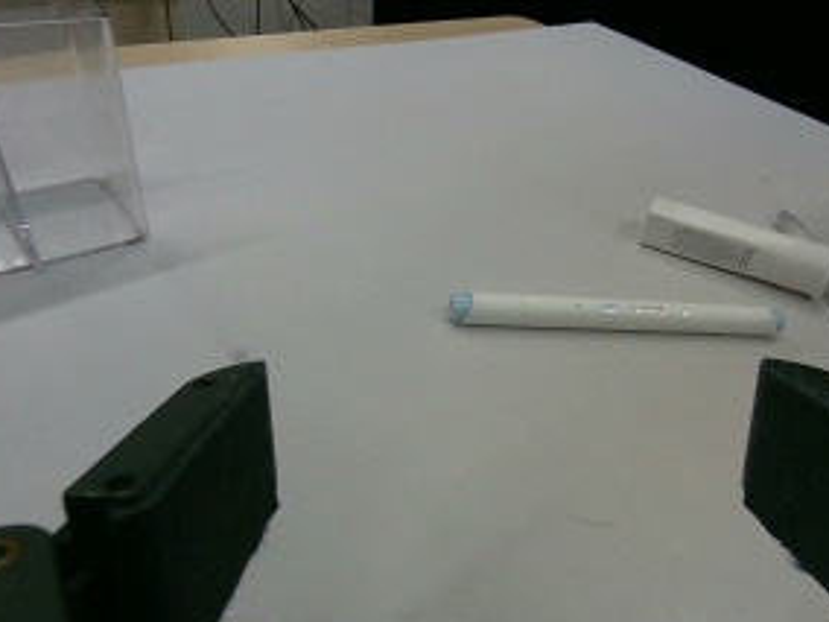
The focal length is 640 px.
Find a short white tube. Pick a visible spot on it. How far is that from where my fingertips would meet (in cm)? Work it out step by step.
Where the fingertips would meet: at (514, 393), depth: about 11.4 cm
Short white tube: at (737, 249), depth: about 30.3 cm
Ahead = object depth - fingertip depth = 30.3 - 11.4 = 18.9 cm
Right of the fingertips: about 12.3 cm
Down from the fingertips: about -5.6 cm
Total distance = sqrt(ahead^2 + right^2 + down^2) = sqrt(18.9^2 + 12.3^2 + (-5.6)^2) = 23.2 cm
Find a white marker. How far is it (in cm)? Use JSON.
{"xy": [617, 313], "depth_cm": 25.9}
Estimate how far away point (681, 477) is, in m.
0.212
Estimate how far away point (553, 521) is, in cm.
19.1
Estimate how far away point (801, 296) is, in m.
0.310
